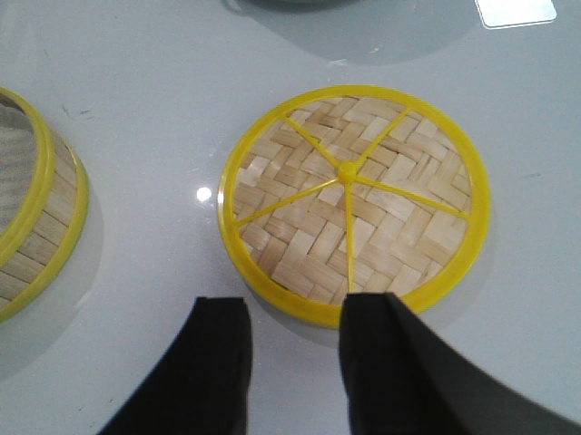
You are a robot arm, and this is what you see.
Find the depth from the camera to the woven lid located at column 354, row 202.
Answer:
34.1 cm.
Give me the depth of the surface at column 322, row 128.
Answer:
38.3 cm.
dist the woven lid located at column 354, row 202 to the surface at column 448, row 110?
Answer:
15.1 cm.
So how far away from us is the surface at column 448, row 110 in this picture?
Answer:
41.6 cm.
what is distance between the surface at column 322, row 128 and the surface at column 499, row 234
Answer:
16.7 cm.
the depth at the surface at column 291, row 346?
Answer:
33.6 cm.
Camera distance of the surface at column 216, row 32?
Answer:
49.2 cm.
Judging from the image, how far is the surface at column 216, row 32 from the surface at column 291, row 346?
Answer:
34.5 cm.
